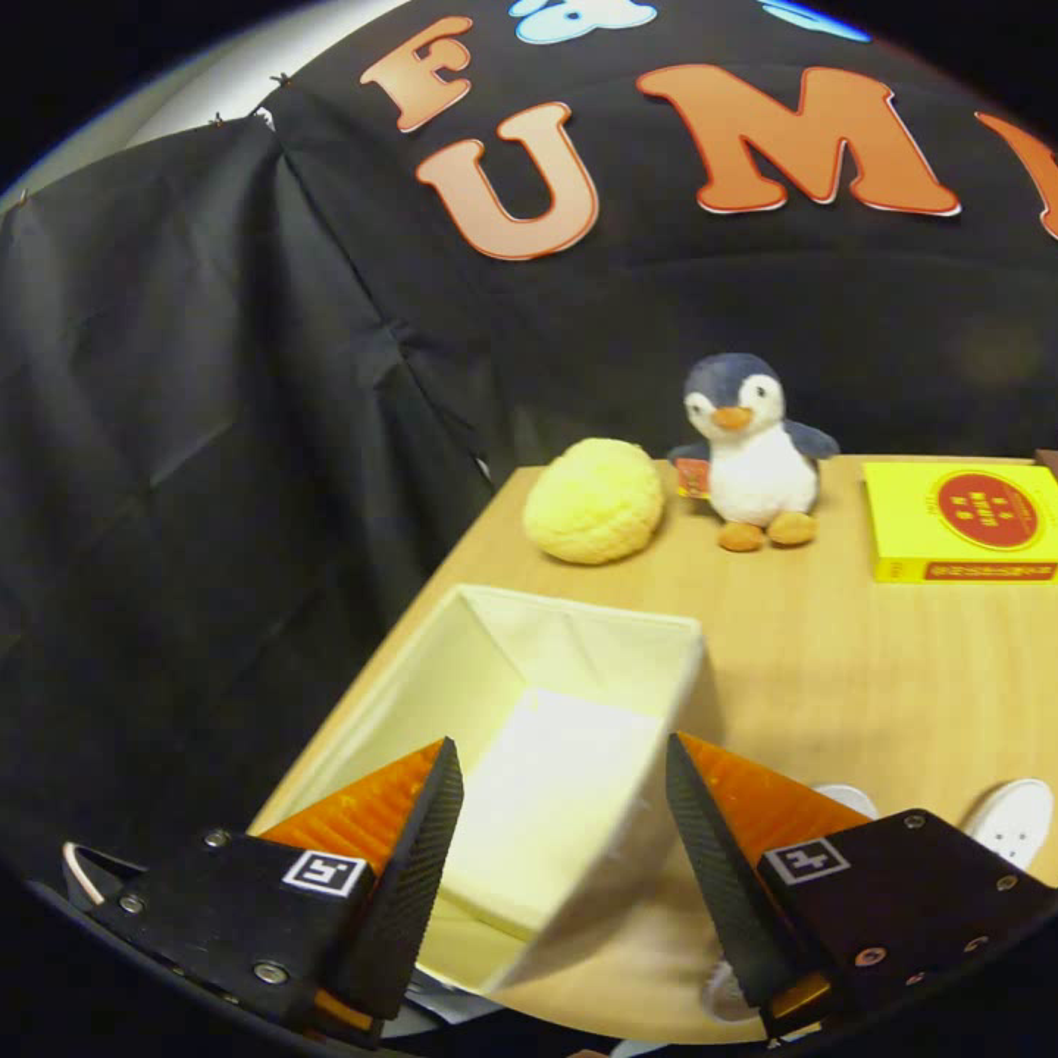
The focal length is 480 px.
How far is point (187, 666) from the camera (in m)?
0.604
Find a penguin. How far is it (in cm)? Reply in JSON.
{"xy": [753, 454], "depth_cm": 44.9}
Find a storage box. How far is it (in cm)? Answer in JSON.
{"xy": [540, 735], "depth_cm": 38.8}
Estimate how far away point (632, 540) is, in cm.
52.1
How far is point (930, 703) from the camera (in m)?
0.273
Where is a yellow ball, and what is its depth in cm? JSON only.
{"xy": [592, 500], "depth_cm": 49.9}
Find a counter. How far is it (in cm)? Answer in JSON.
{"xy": [891, 678], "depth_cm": 30.8}
